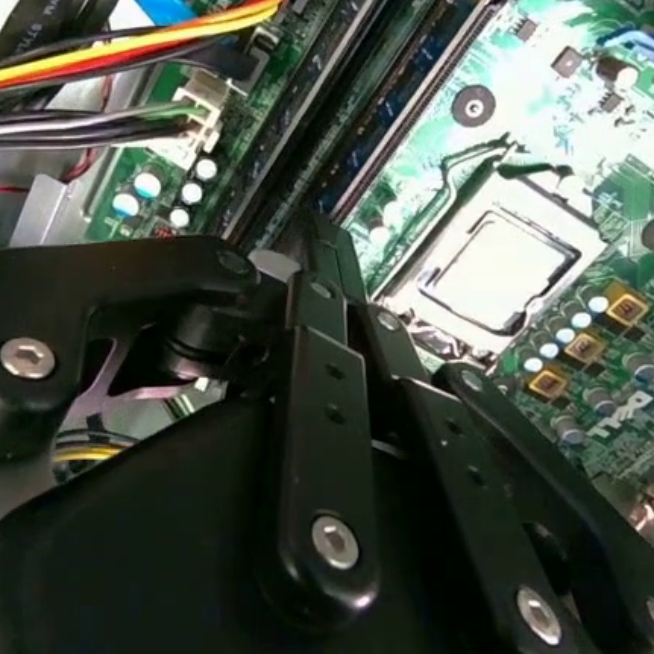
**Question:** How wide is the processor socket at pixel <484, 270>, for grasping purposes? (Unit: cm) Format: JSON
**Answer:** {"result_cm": 5.7}

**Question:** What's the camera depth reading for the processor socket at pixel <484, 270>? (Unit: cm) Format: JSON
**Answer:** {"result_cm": 18.9}

